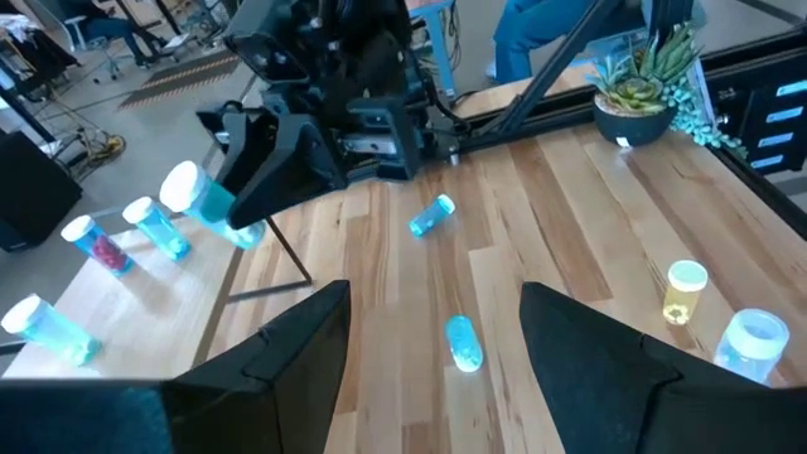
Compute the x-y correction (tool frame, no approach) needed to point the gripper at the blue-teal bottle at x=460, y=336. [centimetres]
right 3.6 cm, then down 15.0 cm
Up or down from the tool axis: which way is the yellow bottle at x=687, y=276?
down
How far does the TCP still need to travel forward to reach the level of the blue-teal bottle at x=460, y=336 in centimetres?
20.4 cm
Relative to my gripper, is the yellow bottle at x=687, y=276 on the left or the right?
right
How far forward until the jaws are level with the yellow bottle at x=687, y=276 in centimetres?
19.7 cm
